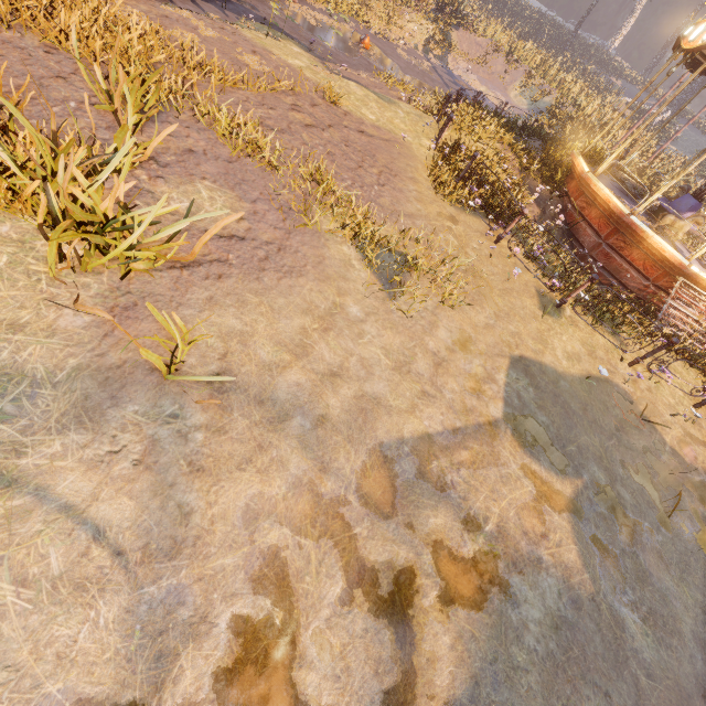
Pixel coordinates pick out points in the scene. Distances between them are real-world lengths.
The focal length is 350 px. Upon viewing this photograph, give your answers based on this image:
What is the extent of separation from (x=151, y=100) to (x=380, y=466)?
6.10 meters

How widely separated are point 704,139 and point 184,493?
62.1 m

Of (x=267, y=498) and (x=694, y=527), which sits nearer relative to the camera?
(x=267, y=498)

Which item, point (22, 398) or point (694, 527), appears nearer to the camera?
point (22, 398)

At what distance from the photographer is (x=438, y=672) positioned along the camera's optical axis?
2.98 metres

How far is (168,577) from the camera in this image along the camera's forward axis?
2.54m

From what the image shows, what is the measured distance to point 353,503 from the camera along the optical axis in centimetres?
350

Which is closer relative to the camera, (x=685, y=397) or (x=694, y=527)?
(x=694, y=527)

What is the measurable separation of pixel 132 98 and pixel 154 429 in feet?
15.1

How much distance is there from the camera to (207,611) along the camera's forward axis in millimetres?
2570

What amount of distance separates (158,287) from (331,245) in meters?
2.65

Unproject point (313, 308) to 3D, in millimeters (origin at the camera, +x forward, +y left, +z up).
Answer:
(4625, 513, 585)

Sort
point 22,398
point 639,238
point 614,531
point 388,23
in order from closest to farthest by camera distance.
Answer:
point 22,398, point 614,531, point 639,238, point 388,23

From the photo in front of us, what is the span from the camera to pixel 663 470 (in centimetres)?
607

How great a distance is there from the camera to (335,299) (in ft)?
16.1

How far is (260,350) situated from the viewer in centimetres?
392

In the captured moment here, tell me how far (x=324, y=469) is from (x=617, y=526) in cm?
428

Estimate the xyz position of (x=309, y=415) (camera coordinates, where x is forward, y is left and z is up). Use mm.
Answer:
(3766, 465, -665)

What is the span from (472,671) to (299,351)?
3430 millimetres

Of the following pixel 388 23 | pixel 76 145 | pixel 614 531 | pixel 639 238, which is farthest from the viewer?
pixel 388 23

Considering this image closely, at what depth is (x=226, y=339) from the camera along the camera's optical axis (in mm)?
3777

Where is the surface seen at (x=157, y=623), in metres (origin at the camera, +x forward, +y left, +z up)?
(2.40, 1.33, -1.84)

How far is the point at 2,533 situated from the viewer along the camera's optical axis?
227cm
